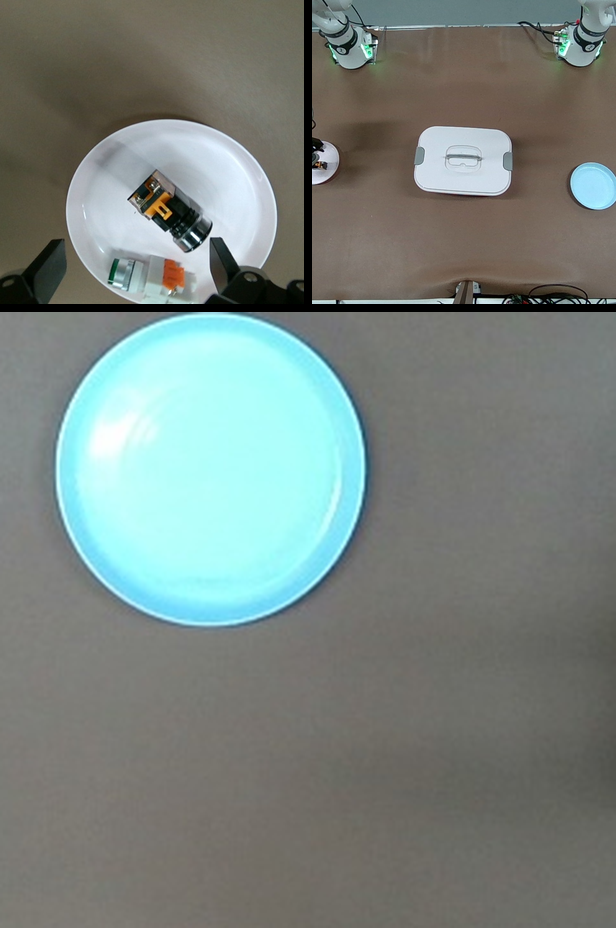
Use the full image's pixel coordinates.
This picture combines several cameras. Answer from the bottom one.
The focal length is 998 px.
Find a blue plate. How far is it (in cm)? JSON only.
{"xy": [214, 472], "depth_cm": 60.7}
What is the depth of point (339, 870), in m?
0.648
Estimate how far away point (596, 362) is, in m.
0.593
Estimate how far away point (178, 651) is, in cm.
63.3
